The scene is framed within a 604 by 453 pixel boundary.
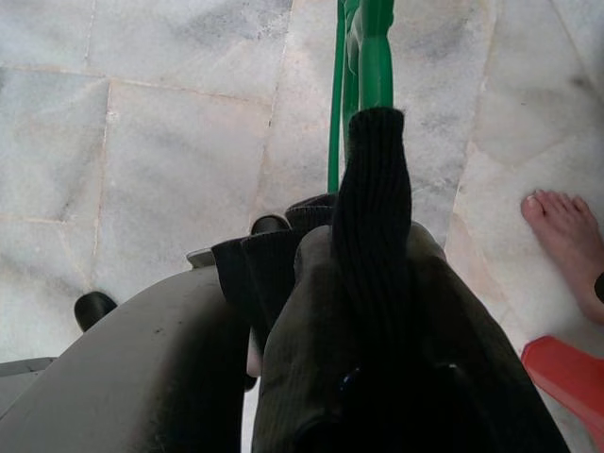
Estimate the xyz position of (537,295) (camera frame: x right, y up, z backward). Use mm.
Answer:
(391, -124, -633)

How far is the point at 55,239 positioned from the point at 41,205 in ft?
0.201

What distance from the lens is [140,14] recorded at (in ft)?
2.015

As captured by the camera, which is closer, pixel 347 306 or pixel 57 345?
pixel 347 306

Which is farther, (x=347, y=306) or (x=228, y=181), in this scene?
(x=228, y=181)

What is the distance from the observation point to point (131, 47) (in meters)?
0.618

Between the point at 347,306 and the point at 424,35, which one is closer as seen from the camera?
the point at 347,306

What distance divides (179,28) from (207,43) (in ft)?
0.167

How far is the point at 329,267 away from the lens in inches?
2.64

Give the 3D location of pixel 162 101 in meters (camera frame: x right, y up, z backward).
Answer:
(-0.231, 0.197, -0.621)

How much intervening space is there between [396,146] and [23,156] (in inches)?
29.76

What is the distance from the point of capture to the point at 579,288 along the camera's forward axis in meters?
0.605

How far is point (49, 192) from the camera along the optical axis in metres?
0.635

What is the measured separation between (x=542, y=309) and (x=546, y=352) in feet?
0.228

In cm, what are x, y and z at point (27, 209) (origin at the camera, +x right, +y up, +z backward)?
(-46.6, 2.1, -63.8)

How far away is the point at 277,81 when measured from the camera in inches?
24.28

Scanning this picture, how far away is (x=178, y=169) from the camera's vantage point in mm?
626

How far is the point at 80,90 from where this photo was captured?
0.625 m

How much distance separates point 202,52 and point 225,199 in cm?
24.2

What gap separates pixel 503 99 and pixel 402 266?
26.42 inches

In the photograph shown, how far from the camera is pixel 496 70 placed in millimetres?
620
